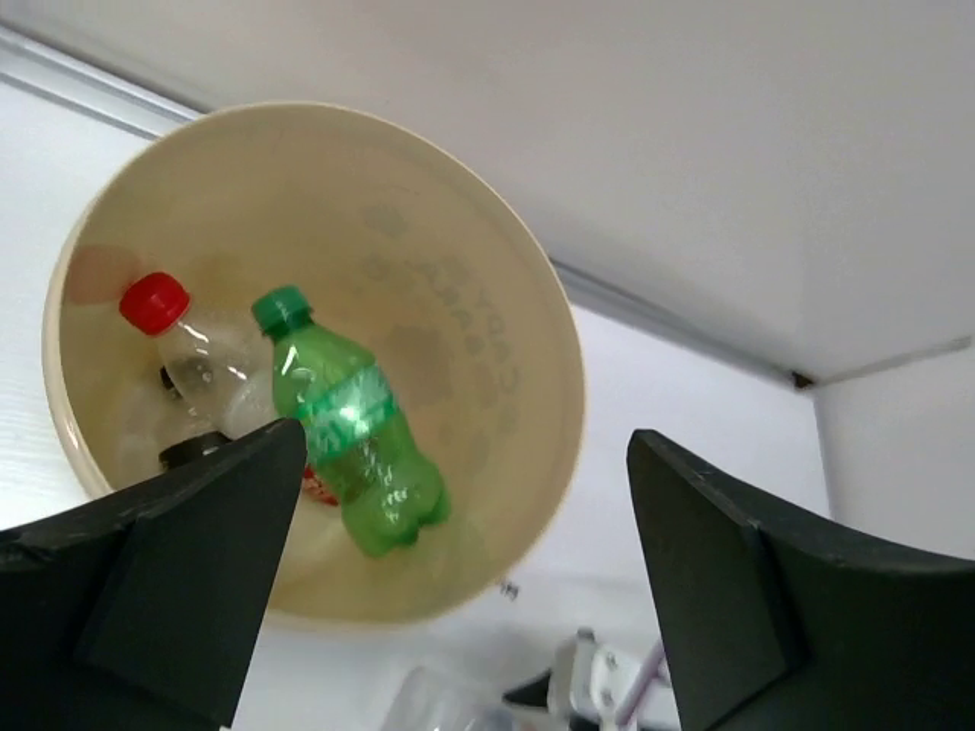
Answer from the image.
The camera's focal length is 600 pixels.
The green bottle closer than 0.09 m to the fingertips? No
